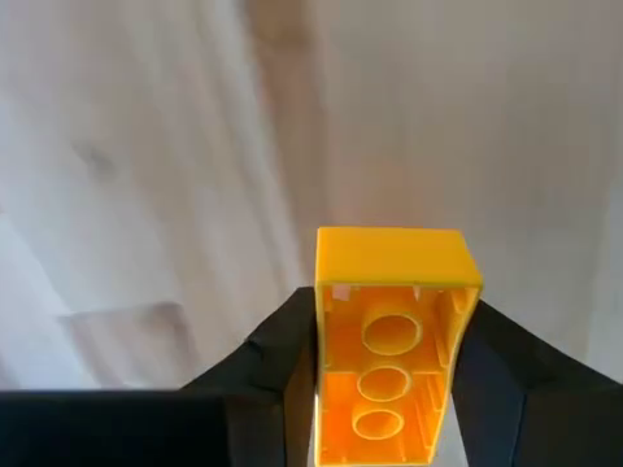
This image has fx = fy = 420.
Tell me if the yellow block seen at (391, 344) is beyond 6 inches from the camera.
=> nope
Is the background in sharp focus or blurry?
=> Blurry
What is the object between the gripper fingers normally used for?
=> It is a toy building brick, used for snapping together with other bricks to build things.
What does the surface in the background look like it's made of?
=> Light-coloured wood
